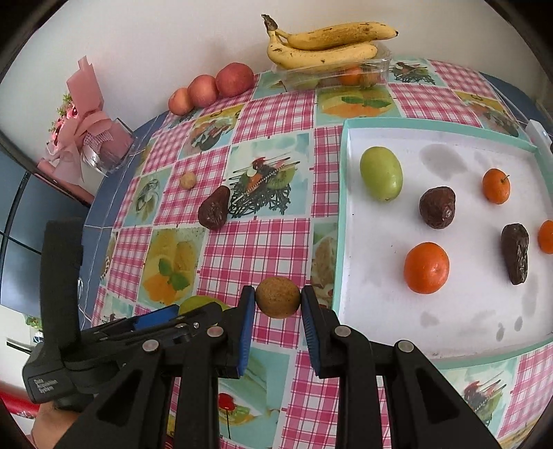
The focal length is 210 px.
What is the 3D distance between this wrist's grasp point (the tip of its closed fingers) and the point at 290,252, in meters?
0.077

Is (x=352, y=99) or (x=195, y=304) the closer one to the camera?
(x=195, y=304)

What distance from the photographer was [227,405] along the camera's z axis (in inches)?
6.30

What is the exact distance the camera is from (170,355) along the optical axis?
0.066 meters

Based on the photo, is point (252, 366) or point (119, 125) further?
point (119, 125)

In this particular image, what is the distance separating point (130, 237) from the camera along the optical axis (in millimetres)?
318

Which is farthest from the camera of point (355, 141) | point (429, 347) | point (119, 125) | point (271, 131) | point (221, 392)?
point (119, 125)

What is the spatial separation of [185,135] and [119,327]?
0.357m

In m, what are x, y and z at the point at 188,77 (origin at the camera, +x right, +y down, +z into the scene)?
(-0.224, -0.411, 0.395)

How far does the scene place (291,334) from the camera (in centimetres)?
17.4

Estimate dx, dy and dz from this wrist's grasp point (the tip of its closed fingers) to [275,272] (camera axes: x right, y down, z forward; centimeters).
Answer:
(-0.1, -0.3, 7.1)

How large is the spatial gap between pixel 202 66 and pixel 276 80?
0.210 meters

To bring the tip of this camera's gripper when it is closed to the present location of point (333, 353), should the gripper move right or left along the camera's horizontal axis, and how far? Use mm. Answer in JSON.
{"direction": "right", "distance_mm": 21}

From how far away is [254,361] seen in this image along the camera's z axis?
0.175 m

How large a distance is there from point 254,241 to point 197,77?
1.324 feet

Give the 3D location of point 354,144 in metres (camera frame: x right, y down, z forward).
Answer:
(0.088, -0.104, 0.210)

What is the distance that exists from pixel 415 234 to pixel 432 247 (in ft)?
0.119

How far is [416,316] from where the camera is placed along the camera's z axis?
0.138 metres

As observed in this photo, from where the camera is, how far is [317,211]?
20.6 centimetres

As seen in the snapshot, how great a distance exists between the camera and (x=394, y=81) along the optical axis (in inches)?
9.37

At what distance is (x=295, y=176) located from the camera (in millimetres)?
232

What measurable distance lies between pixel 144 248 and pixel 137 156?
32.4 cm

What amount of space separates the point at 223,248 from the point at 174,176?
190 millimetres

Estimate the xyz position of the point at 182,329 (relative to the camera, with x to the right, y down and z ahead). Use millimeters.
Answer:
(-59, 59, 117)

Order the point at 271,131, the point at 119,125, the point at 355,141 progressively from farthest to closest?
the point at 119,125 → the point at 271,131 → the point at 355,141

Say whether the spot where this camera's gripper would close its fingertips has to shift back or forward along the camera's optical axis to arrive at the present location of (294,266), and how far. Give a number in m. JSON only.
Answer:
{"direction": "forward", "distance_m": 0.067}

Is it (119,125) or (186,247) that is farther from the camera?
(119,125)
